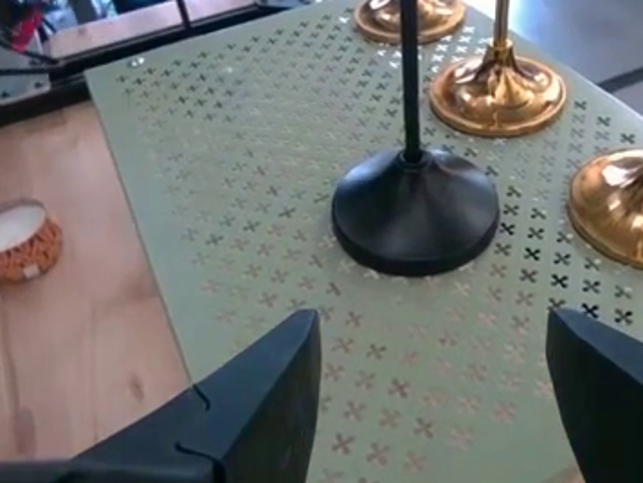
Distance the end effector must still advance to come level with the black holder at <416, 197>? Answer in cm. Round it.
~12 centimetres
